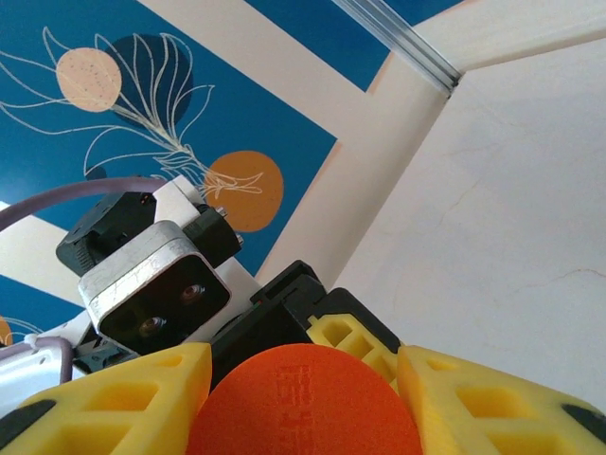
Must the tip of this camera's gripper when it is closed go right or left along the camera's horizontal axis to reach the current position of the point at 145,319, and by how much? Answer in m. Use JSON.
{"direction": "left", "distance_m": 0.056}

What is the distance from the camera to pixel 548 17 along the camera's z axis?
518mm

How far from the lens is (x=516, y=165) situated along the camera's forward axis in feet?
1.611

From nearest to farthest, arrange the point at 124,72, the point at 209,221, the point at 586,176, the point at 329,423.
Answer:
the point at 329,423, the point at 209,221, the point at 586,176, the point at 124,72

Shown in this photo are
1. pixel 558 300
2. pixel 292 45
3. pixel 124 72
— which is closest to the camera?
pixel 558 300

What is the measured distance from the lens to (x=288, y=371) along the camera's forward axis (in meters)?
0.082

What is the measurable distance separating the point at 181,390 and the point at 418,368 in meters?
0.047

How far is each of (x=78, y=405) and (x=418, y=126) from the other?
0.830m

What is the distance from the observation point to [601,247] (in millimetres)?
350

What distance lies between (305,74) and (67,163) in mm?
461

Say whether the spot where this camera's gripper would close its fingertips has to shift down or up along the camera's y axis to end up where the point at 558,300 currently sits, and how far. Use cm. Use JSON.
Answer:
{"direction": "down", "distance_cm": 3.7}

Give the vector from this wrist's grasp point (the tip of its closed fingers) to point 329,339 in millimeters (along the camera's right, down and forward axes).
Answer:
(10, 12, 56)

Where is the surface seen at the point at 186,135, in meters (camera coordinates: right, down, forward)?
(-0.213, -0.171, 0.686)

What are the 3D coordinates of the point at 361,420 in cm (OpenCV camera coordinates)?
(1.2, 3.9, 7.4)

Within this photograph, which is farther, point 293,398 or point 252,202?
point 252,202

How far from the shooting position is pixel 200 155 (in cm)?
70.1

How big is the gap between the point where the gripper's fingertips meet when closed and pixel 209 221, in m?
0.073

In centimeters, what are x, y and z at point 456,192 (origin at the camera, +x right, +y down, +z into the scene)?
(23.8, -5.3, 56.6)

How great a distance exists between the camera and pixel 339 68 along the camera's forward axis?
0.733 m

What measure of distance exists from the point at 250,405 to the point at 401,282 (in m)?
0.525

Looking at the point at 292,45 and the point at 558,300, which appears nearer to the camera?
the point at 558,300

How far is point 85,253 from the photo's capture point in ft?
0.699

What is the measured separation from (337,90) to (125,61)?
390 millimetres

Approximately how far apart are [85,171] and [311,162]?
1.364ft

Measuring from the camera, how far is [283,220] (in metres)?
0.769

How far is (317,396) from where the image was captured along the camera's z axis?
3.05 inches

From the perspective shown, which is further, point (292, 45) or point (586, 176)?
point (292, 45)
